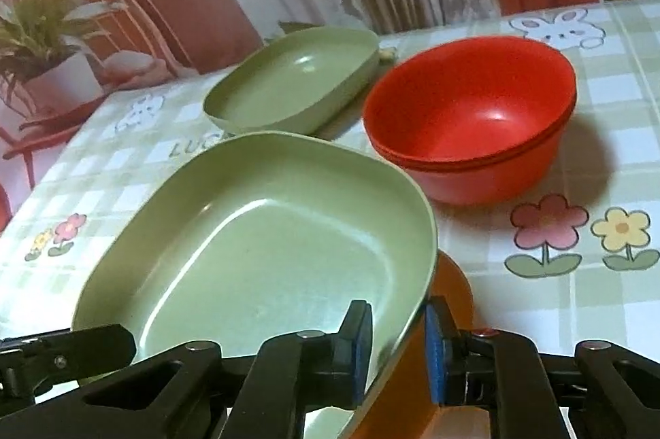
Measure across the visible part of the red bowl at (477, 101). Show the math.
Physical span ~ 11.7 cm
Edges: (367, 135), (574, 70)
Span in pixels = sqrt((574 - 367)**2 + (135 - 70)**2) = 217 px
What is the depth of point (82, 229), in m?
0.400
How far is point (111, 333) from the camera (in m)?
0.166
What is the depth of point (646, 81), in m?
0.322
